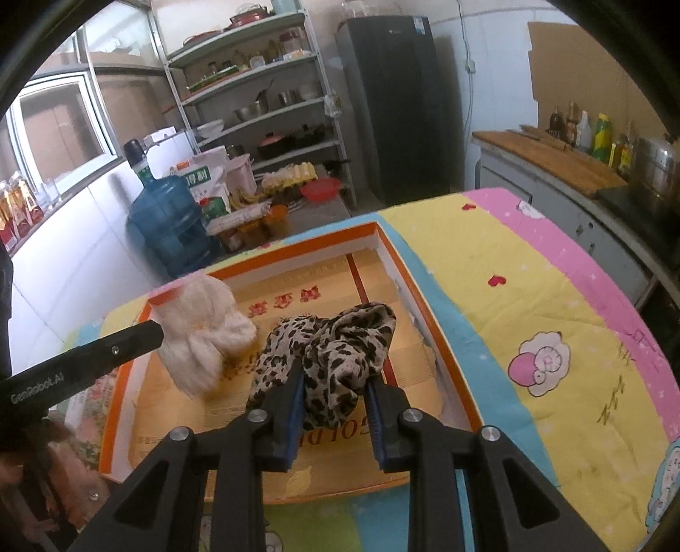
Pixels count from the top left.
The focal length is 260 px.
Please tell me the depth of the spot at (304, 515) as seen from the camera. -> About 12.0 cm.
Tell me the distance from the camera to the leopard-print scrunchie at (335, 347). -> About 10.5 cm.
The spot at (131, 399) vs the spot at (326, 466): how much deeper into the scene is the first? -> About 5.3 cm.
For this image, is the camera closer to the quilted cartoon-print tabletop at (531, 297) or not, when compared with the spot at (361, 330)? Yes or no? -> No.
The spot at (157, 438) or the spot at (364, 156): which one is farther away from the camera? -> The spot at (364, 156).
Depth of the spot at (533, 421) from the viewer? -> About 12.2 cm.
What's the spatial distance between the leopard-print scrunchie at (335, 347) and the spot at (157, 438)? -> About 20.2 cm.
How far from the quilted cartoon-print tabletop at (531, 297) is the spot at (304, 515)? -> About 24.6 cm.
